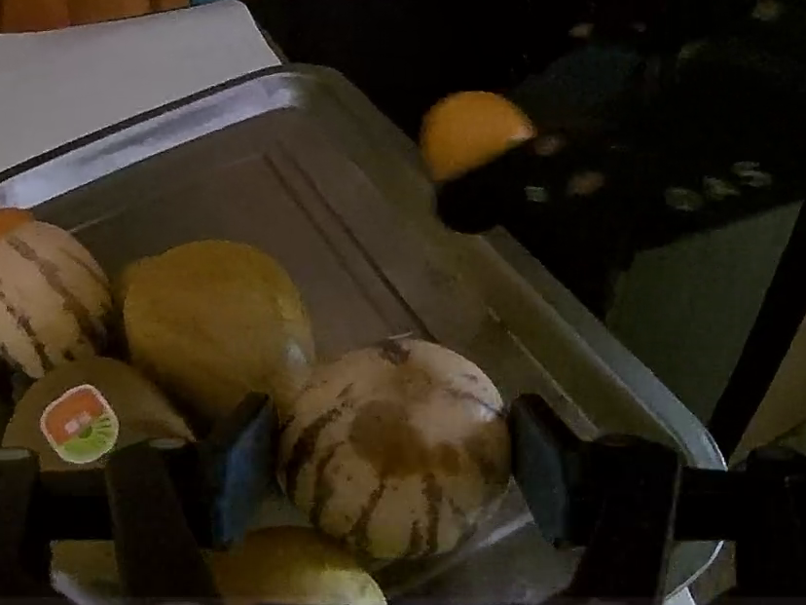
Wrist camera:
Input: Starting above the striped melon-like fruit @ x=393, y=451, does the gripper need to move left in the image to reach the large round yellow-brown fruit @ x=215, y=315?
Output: yes
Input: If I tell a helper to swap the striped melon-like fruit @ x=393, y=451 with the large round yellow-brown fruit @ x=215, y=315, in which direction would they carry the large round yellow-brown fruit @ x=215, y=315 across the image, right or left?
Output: right
